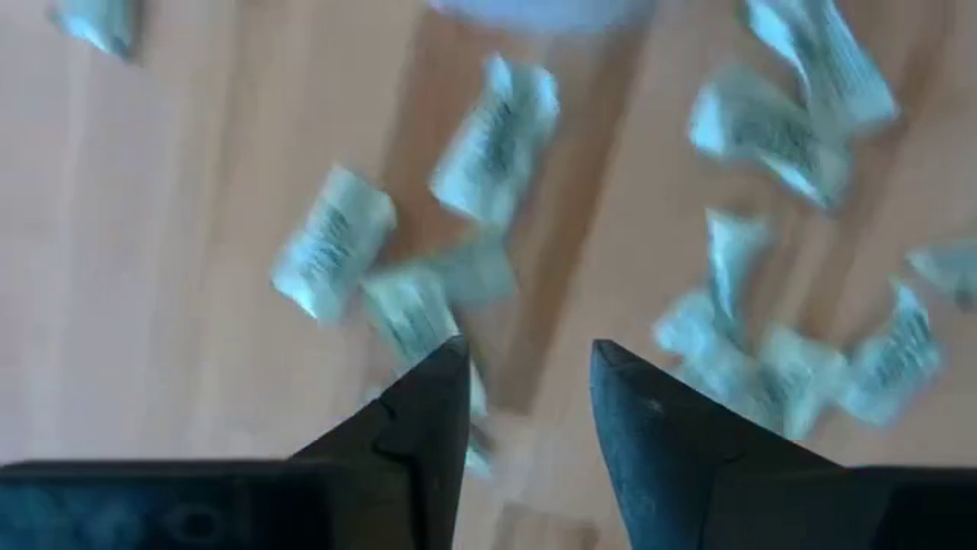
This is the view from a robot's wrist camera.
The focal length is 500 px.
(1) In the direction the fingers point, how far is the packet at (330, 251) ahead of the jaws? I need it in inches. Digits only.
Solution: 3.9
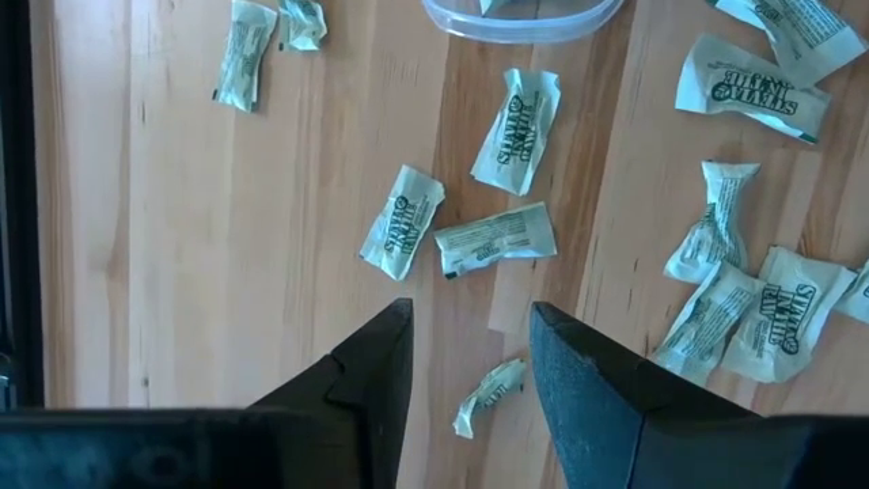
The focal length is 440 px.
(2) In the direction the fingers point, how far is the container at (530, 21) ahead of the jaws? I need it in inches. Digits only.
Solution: 5.7
